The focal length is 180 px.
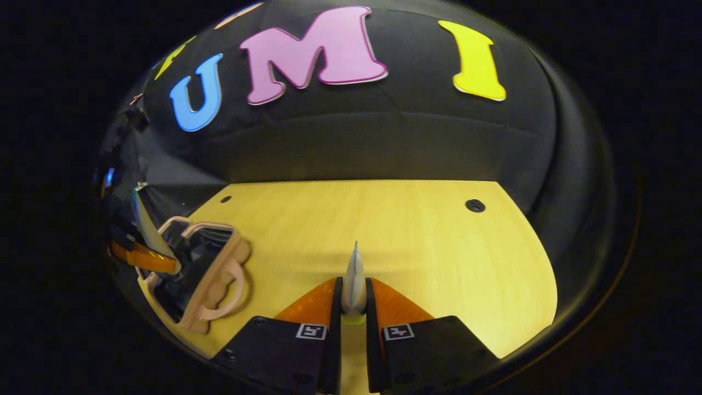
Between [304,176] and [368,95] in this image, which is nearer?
[368,95]

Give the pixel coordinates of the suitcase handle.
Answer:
(216, 304)

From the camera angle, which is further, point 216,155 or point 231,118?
point 216,155

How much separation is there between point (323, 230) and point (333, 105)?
32.7 centimetres

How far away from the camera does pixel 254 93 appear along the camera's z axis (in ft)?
1.073

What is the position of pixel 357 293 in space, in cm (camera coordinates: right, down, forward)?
(0.4, 6.8, 10.0)

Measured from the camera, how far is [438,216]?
350 mm

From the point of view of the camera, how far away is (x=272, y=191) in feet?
1.793

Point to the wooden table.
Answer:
(417, 241)

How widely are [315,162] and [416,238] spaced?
36.5cm

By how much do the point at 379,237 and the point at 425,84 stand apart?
391 millimetres

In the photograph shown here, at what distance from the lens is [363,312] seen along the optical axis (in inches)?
3.63

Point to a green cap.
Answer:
(354, 277)

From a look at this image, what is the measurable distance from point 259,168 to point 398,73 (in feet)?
1.779

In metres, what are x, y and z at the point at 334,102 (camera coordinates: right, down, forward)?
(-0.042, -0.263, 0.348)

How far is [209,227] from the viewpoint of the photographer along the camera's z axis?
332 mm

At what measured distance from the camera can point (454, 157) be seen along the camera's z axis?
0.403m

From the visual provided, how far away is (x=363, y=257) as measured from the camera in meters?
0.290

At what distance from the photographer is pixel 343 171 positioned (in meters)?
0.511

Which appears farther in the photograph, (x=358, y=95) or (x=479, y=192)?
(x=479, y=192)
